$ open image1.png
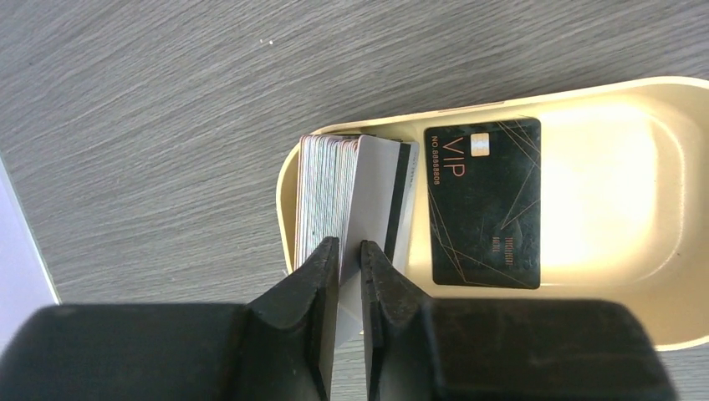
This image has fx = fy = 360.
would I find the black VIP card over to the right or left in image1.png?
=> right
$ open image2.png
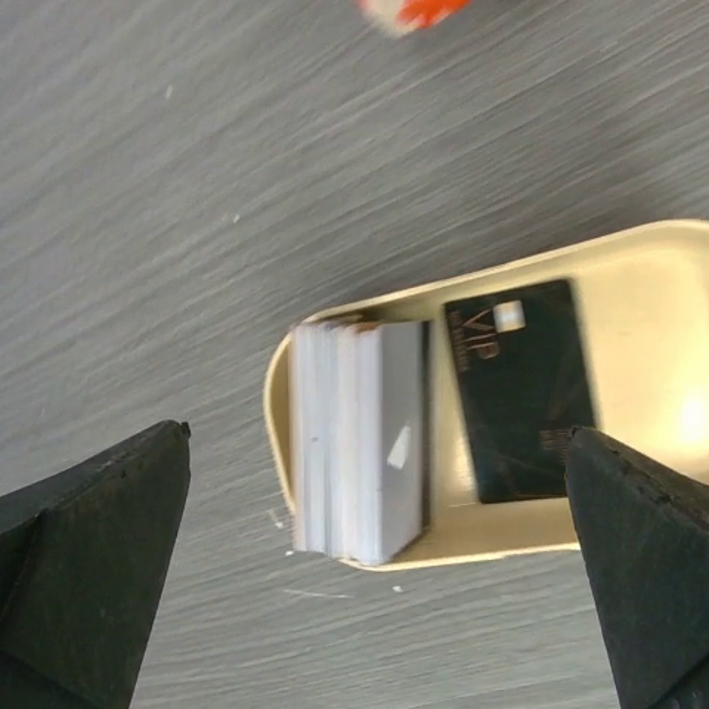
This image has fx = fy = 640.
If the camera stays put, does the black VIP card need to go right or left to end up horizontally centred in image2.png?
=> left
